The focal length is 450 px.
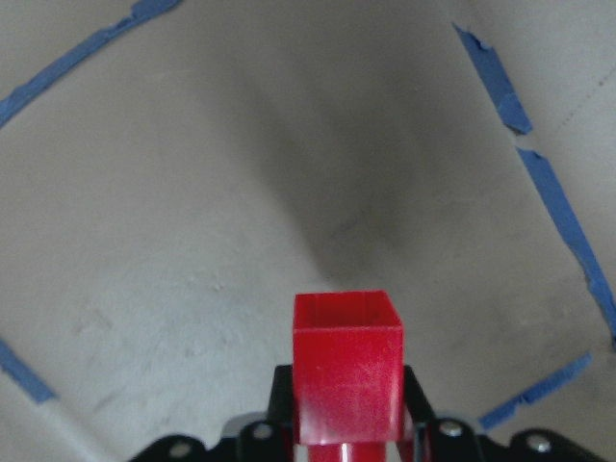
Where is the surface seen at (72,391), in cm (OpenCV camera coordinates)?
(-10.6, 7.2, 20.0)

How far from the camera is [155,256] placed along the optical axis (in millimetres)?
188

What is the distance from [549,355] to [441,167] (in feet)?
0.367

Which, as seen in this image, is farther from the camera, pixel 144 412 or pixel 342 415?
pixel 144 412

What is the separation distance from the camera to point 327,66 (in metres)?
0.177

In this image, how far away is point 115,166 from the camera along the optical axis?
178 mm

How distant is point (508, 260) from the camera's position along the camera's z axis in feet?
0.674

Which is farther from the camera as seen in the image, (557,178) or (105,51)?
(557,178)

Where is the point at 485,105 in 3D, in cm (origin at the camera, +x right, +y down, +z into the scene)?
(7.3, -5.3, 18.7)

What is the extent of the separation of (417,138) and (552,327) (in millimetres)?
117

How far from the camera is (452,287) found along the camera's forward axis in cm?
20.6

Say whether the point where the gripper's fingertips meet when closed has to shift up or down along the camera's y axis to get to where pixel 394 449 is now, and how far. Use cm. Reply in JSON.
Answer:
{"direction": "down", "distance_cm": 3.4}

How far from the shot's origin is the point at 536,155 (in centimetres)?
19.5

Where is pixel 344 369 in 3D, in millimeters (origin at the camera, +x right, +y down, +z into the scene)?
(9, 37, 121)

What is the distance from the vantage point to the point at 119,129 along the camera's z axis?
17.4cm

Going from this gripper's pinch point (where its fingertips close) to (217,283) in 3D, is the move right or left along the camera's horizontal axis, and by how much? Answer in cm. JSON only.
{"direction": "left", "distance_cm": 5.2}

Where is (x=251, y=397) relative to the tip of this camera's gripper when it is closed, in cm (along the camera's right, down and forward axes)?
(-3.9, 2.0, 4.9)

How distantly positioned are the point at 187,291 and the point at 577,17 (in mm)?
198

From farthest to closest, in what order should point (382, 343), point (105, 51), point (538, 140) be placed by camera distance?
point (538, 140) > point (105, 51) > point (382, 343)

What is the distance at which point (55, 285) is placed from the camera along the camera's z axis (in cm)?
18.7

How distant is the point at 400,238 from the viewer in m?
0.197

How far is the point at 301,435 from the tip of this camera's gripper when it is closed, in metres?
0.039

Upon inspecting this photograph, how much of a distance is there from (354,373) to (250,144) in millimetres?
101

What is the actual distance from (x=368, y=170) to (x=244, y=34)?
72mm

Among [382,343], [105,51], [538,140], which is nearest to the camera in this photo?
[382,343]

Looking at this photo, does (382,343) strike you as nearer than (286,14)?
Yes

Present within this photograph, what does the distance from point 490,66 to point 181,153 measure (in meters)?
0.130
